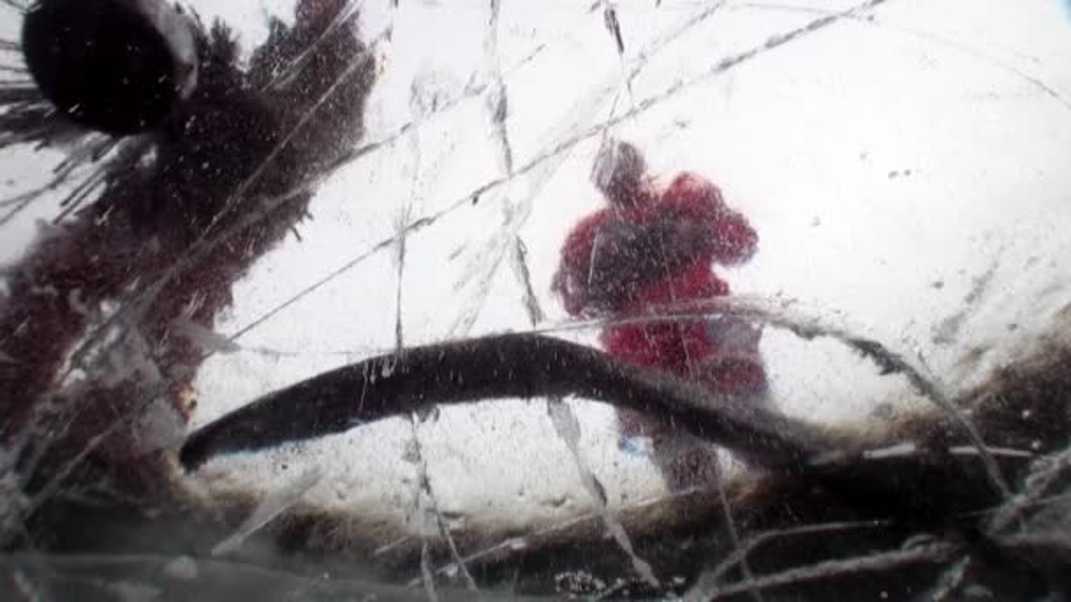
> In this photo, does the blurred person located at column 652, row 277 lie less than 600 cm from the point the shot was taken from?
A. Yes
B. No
A. Yes
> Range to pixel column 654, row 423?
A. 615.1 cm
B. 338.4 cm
B. 338.4 cm
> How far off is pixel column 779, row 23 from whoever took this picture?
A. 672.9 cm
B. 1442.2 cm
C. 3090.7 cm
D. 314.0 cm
D. 314.0 cm
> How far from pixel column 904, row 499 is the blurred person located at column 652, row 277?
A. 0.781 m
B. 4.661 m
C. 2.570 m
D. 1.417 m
D. 1.417 m
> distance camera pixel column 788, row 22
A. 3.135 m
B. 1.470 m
A. 3.135 m
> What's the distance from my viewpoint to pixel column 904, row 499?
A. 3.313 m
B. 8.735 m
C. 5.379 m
A. 3.313 m
